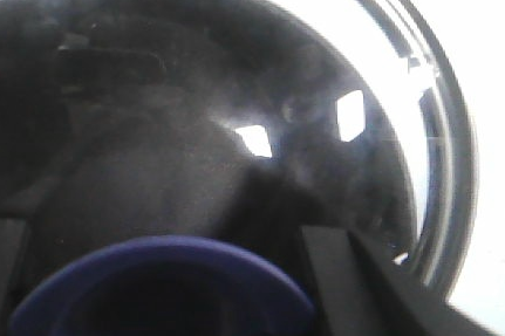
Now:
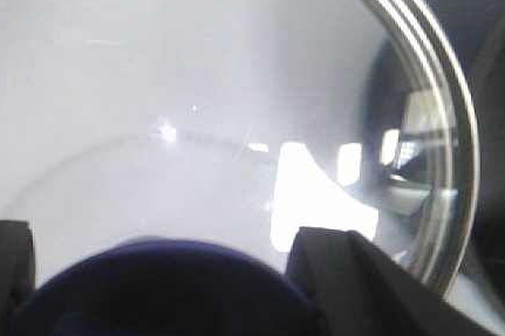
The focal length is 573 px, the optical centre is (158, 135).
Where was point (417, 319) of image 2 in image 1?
on the gripper
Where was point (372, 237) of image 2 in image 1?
out of view
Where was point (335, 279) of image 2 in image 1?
on the gripper
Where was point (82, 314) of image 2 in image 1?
on the gripper
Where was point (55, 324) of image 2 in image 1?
on the gripper
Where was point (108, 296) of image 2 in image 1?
on the gripper
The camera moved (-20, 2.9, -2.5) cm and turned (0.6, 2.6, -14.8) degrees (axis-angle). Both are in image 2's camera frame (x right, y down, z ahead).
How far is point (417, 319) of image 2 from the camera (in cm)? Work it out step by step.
Same point in image 1: it moves with the camera, so can't triangulate
Depth ≈ 8.1 cm
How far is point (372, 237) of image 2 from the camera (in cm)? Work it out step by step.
Same point in image 1: out of view, so can't triangulate
Depth ≈ 29.1 cm
